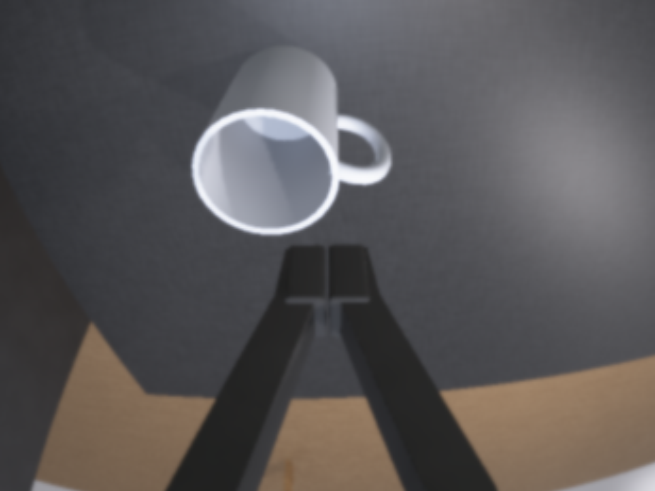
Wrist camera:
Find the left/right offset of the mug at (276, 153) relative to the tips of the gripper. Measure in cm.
Maybe 3.8 cm to the left.
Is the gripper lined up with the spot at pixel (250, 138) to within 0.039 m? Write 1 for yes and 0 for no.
0
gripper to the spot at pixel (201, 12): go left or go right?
From what I can see, left.
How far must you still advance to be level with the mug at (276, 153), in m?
The mug at (276, 153) is 0.189 m ahead.
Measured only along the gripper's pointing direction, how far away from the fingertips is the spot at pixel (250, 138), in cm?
It's 19.6 cm.
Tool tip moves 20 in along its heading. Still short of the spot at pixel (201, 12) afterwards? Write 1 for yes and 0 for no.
0
